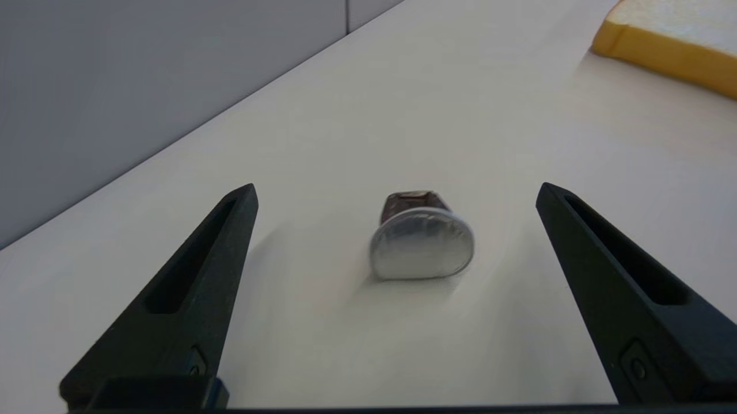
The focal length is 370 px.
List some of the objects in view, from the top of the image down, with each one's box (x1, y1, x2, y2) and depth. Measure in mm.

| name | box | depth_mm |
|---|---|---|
| yellow sponge | [592, 0, 737, 98] | 206 |
| brown coffee capsule | [370, 191, 474, 279] | 122 |

